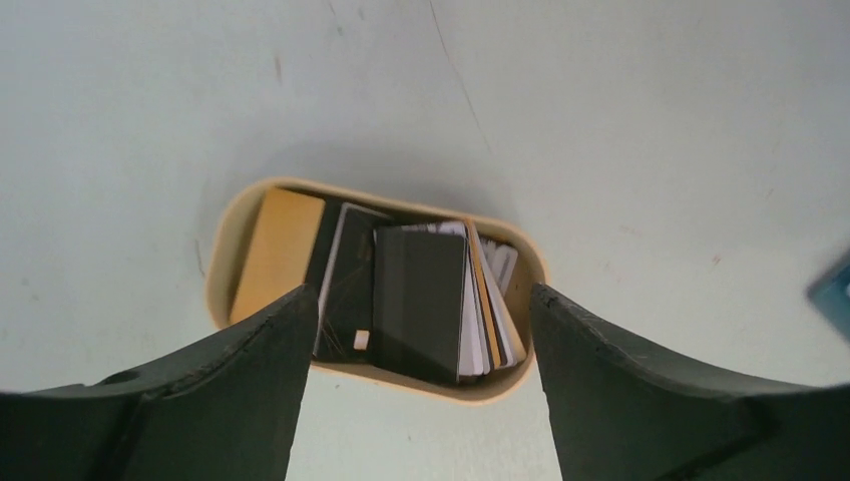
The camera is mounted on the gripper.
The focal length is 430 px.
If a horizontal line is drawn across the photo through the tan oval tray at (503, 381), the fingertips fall above it.
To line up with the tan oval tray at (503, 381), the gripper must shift right.
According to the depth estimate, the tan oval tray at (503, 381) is 24.3 cm from the camera.
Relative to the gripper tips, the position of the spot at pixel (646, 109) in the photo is higher.
